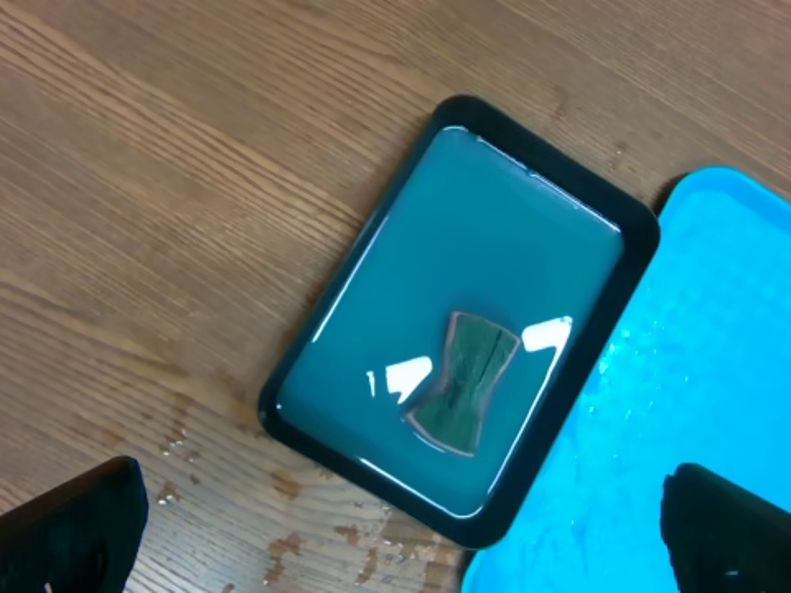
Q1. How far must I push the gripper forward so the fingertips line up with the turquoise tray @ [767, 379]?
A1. 28.1 centimeters.

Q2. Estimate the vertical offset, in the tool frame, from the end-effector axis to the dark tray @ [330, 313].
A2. Down 10.8 centimeters.

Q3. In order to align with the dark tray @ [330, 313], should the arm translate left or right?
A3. Left.

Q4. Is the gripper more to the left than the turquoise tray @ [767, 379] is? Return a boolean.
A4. True

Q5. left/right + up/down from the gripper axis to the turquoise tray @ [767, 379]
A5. Right 28.8 centimeters, then down 17.3 centimeters.

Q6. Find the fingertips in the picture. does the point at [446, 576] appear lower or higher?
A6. Lower.

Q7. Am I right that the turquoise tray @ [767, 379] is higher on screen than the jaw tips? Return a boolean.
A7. True.

